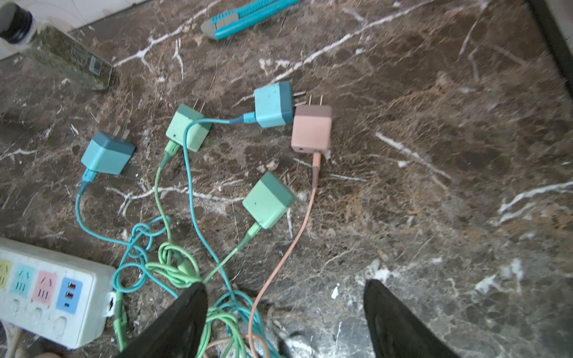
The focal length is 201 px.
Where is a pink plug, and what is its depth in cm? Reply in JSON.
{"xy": [311, 130], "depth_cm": 21.6}
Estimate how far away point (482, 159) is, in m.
0.199
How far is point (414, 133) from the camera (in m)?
0.217
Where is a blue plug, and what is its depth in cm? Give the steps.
Position in the image: (272, 104)
Edge pixels: (255, 107), (292, 101)
Span in the image = √((292 - 255)² + (107 - 101)²) = 37 px
Physical span ≈ 4.5 cm
Depth = focal length × physical span / span in the image = 201 × 4.5 / 37 = 24.4 cm
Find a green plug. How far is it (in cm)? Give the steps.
Position in the image: (268, 200)
Edge pixels: (252, 216), (283, 185)
Span in the image = √((283 - 252)² + (216 - 185)²) = 44 px
Physical span ≈ 4.6 cm
Depth = focal length × physical span / span in the image = 201 × 4.6 / 44 = 21.0 cm
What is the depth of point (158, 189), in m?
0.274
